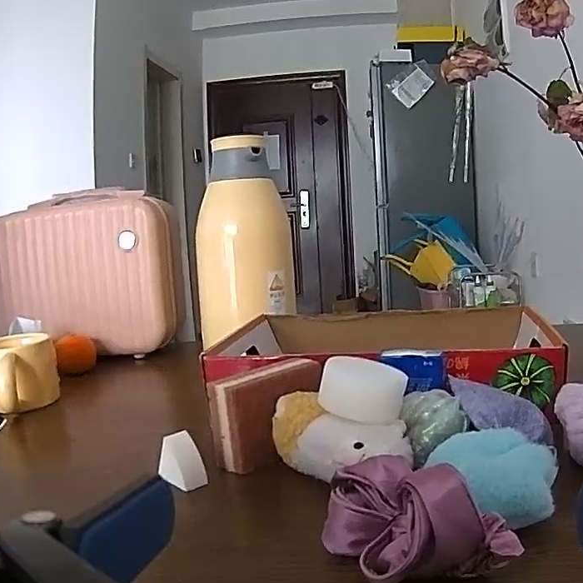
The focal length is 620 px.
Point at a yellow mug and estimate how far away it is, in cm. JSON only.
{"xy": [22, 381], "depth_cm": 60.6}
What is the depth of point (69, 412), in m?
0.613
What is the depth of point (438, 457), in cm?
38.2
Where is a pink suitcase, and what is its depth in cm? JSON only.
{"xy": [92, 261], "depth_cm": 81.8}
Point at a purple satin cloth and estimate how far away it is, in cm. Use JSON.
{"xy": [406, 520], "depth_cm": 29.9}
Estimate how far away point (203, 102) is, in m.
4.733
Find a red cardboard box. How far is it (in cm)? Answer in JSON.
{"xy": [485, 359], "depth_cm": 52.2}
